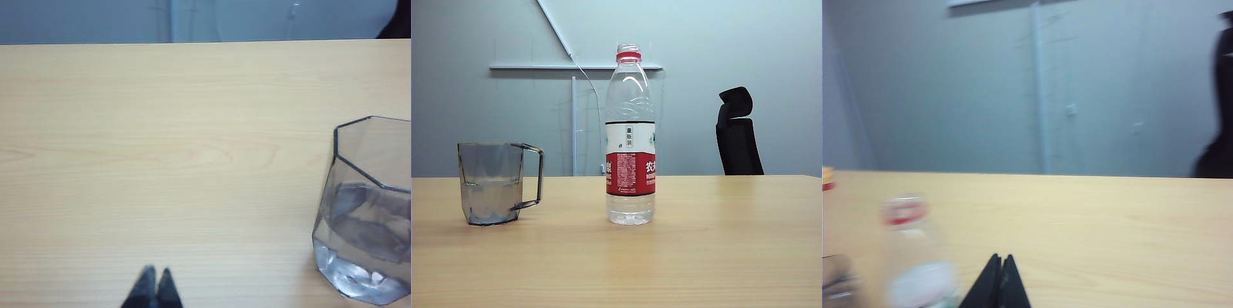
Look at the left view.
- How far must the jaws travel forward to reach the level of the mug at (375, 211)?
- 3.2 inches
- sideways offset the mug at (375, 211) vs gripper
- Right by 4.2 inches
